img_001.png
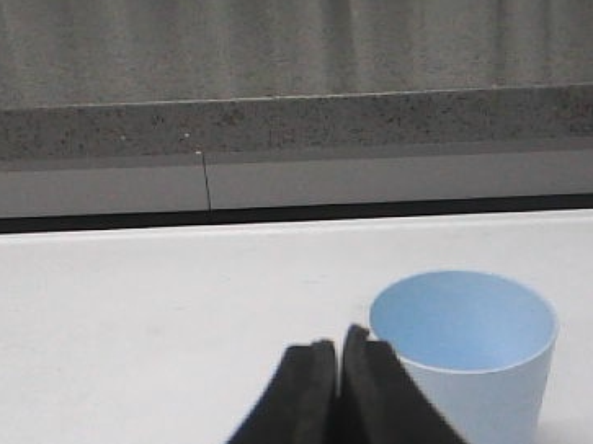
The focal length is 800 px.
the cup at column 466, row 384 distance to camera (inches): 11.5
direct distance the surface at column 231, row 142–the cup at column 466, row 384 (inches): 12.5
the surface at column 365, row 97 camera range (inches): 21.6
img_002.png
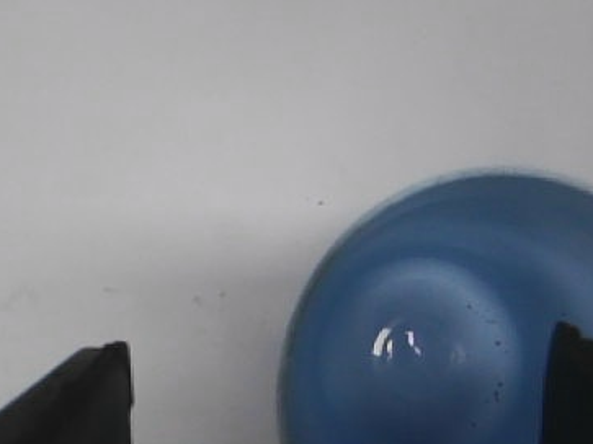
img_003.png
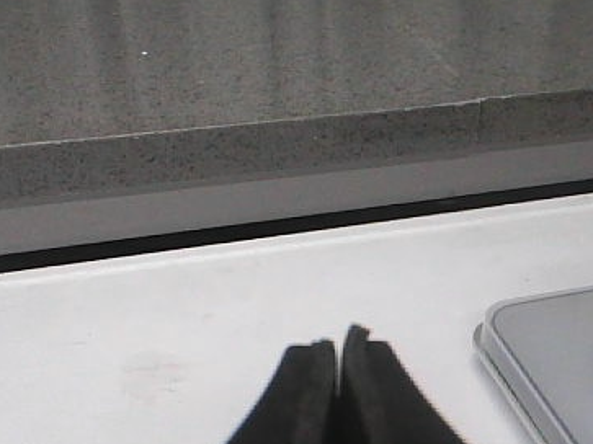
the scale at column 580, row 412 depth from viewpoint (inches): 15.4
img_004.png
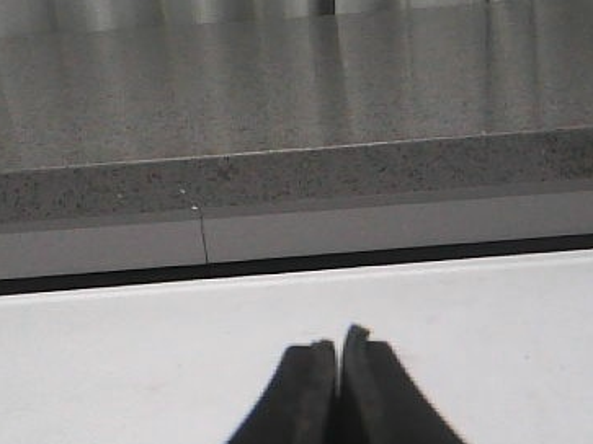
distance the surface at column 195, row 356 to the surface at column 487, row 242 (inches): 9.2
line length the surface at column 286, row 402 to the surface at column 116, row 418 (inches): 14.7
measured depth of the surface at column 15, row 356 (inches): 20.6
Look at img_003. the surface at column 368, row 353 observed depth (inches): 4.5
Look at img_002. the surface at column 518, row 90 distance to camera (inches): 8.6
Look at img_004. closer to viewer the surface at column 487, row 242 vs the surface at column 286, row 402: surface at column 286, row 402
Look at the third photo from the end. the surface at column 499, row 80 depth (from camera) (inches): 8.6
